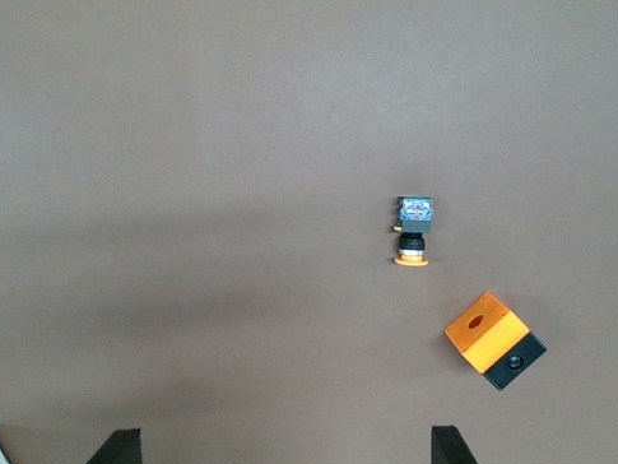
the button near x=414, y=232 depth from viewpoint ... 0.559 m
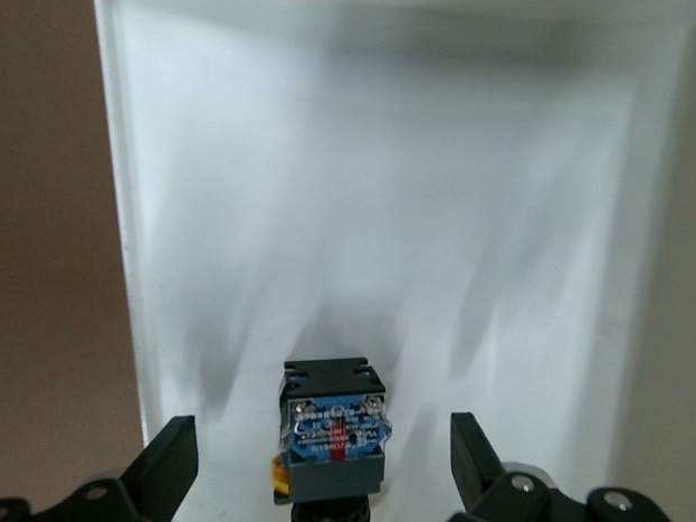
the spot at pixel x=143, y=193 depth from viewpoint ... 0.148 m
